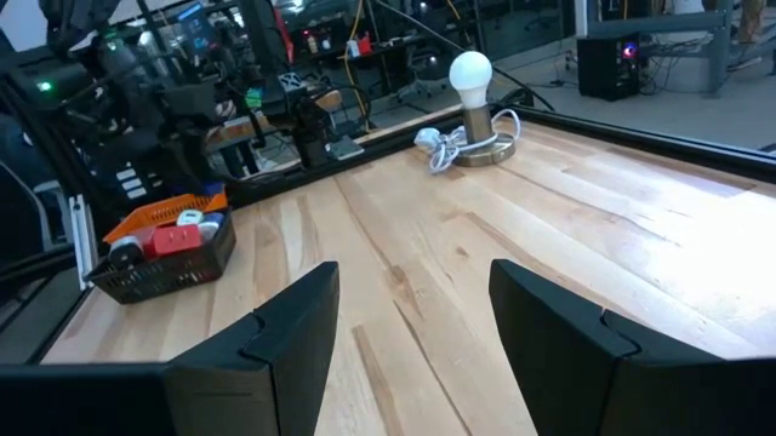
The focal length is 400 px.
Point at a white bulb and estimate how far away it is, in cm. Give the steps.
Location: (469, 68)
Edges: (470, 51), (470, 108)
Span in the image = 108 - 51 = 57 px
Physical span ≈ 8.1 cm
Distance = focal length · physical span / span in the image = 400 · 8.1 / 57 = 56.8 cm
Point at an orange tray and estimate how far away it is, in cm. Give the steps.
Location: (158, 213)
Edges: (112, 229), (225, 194)
Span in the image = √((225 - 112)² + (229 - 194)²) = 118 px
Physical span ≈ 17.1 cm
Distance = focal length · physical span / span in the image = 400 · 17.1 / 118 = 58.0 cm
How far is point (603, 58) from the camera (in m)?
3.08
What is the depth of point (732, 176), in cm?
38.7
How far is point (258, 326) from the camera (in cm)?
7.0
